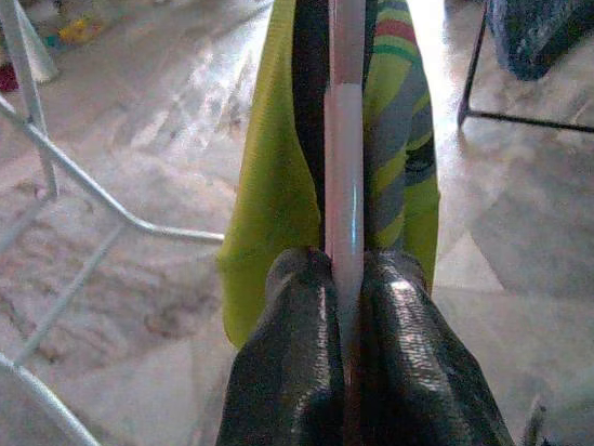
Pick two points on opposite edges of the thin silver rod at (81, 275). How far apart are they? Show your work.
Actual size ≈ 30.2 cm
Edges: (15, 366), (120, 223)
Size in pixels = √((120 - 15)² + (366 - 223)²) = 177 px
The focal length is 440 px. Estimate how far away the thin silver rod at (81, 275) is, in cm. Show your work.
Depth = focal length × actual size / size in pixels = 440 × 30.2 / 177 = 75.1 cm
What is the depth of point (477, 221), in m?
0.964
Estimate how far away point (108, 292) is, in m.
0.914
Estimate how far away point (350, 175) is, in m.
0.085
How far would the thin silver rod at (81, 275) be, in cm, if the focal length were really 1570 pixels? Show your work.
Depth = focal length × actual size / size in pixels = 1570 × 30.2 / 177 = 267.9 cm
